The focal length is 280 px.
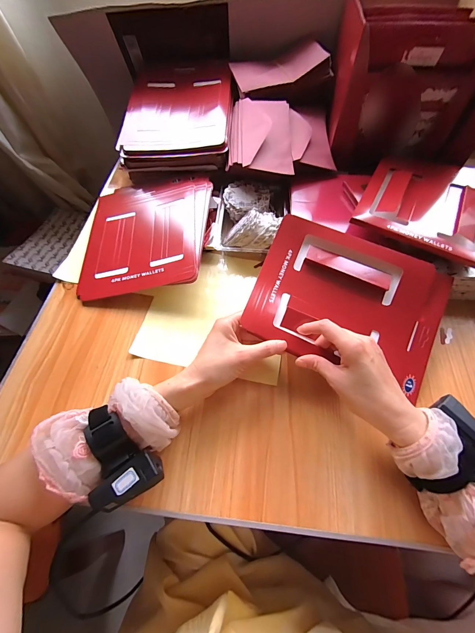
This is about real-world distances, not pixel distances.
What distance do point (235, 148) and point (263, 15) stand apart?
352 millimetres

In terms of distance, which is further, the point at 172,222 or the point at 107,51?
the point at 107,51

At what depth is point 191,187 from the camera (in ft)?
1.740

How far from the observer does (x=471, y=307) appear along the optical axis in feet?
1.472

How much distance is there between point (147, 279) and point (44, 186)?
0.637 meters

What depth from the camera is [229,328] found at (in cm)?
35.6

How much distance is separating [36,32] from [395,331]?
0.966 metres

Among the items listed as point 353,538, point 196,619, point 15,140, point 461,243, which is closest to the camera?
point 353,538

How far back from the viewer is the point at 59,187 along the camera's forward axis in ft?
2.683

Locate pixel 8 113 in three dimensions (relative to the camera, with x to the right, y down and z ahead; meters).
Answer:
(-0.558, -0.494, 0.687)

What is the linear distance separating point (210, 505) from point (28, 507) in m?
0.181

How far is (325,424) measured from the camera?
36.3 cm

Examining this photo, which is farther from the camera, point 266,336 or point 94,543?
point 94,543

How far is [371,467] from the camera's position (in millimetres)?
338

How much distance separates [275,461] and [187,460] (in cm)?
10.6

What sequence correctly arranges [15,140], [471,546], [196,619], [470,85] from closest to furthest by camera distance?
[471,546]
[196,619]
[470,85]
[15,140]

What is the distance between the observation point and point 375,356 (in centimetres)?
31.1

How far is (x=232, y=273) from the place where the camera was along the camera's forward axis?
485mm

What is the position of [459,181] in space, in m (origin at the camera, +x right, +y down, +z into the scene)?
(0.417, -0.254, 0.530)

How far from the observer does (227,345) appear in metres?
0.340

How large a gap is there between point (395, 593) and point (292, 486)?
42.9 cm

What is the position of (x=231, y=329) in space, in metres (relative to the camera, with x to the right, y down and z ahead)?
(-0.008, 0.016, 0.357)
